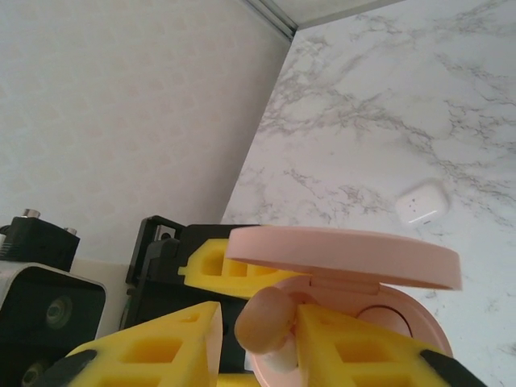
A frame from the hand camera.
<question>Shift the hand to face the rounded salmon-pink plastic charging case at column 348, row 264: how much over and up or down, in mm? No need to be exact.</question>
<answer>To aim the arm at the rounded salmon-pink plastic charging case, jog it 19 mm to the right and 31 mm up.</answer>
